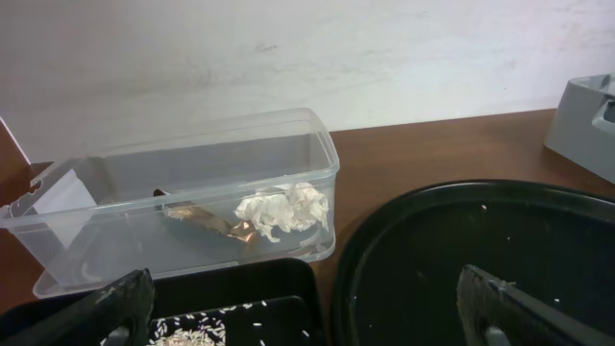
Guess how far the shallow black tray at pixel (x=528, y=230) is from the lens. Roughly is fine.
about 13 inches
Should the end effector go left or right so it's aligned with the shallow black tray at pixel (x=528, y=230)?
right
